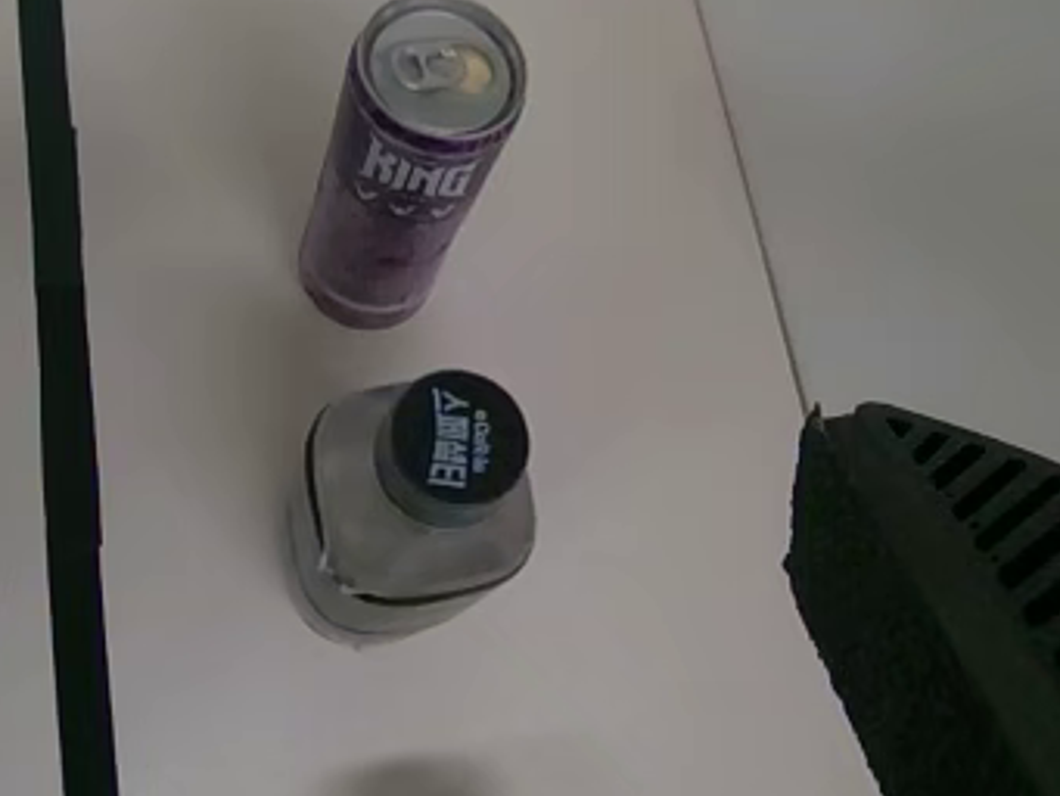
Query: How much jaw opening does the purple-banded metal can require?
Result: 0.05m
Query: In this picture, how far from the camera is the purple-banded metal can?
Result: 0.38m
